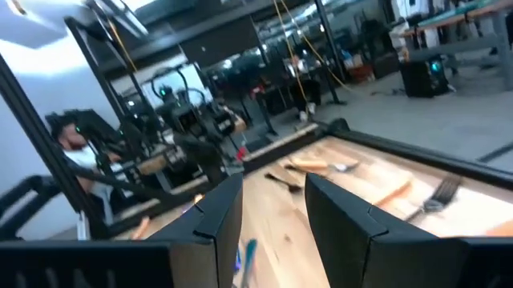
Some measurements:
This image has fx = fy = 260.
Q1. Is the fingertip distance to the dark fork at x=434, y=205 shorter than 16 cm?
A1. Nope

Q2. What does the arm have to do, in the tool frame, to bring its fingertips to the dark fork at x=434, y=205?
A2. Right: 21.9 cm, down: 13.8 cm, forward: 18.8 cm

